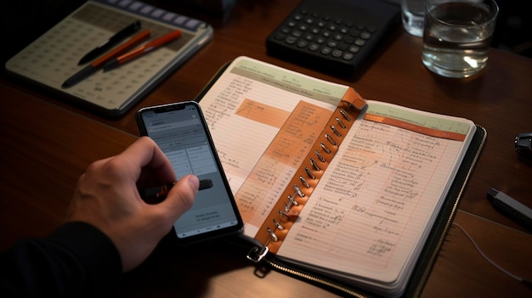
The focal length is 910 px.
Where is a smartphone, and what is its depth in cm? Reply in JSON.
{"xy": [199, 162], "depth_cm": 88.8}
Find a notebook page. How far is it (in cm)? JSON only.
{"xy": [376, 199], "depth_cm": 86.9}
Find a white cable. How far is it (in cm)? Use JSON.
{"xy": [488, 258], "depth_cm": 83.2}
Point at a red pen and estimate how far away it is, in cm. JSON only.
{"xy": [105, 59], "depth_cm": 105.5}
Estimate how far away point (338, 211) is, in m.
0.865
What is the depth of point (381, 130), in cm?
93.4
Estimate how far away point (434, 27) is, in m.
0.981
